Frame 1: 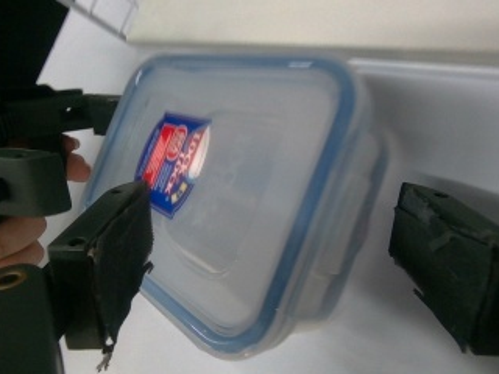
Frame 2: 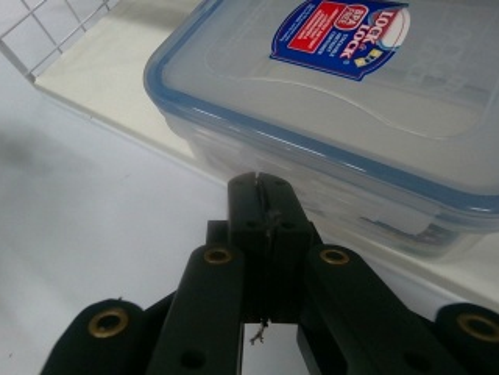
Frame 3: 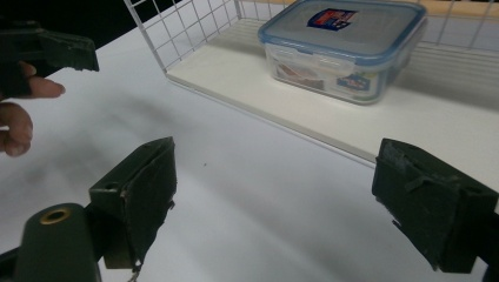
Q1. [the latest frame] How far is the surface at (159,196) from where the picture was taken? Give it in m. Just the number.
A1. 0.078

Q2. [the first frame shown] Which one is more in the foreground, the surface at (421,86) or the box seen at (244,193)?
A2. box seen at (244,193)

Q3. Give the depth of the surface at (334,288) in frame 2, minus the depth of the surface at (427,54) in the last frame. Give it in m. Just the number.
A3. -0.180

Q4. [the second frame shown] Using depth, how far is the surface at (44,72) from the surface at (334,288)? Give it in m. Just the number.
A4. 0.239

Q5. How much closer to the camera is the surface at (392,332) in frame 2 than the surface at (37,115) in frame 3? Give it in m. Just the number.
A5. 0.299

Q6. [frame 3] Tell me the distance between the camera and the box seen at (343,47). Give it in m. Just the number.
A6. 0.191

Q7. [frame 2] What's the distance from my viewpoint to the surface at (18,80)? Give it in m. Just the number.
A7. 0.244

